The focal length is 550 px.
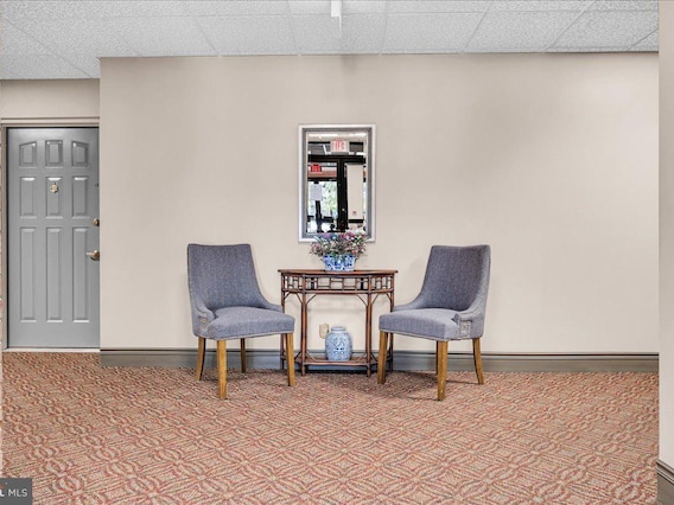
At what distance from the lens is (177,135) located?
4.08 meters

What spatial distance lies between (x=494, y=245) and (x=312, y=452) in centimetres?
227

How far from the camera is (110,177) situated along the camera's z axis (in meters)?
4.08

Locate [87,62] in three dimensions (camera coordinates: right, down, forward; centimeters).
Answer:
(-188, -143, 414)

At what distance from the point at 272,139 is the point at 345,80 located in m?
0.69

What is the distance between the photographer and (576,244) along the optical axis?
4.05 metres

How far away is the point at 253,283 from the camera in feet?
12.8

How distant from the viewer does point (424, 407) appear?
310 centimetres

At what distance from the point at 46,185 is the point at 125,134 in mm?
1076

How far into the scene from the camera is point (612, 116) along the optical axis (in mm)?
4038

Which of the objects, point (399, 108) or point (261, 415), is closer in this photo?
point (261, 415)

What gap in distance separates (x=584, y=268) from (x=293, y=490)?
292 cm

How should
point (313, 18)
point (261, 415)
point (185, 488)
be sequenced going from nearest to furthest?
1. point (185, 488)
2. point (261, 415)
3. point (313, 18)

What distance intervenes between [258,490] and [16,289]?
11.9ft

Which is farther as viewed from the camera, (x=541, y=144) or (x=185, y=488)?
(x=541, y=144)

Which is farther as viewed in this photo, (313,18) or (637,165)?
(637,165)

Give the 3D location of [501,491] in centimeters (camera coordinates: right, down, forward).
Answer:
(60, 87, 202)

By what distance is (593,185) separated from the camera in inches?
159

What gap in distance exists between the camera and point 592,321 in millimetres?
4052

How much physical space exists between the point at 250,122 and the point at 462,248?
70.0 inches

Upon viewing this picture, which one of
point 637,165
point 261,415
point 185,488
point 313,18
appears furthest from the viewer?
point 637,165

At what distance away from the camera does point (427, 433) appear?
2654 mm

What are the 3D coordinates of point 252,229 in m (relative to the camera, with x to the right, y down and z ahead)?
(-0.63, -0.17, 4.08)
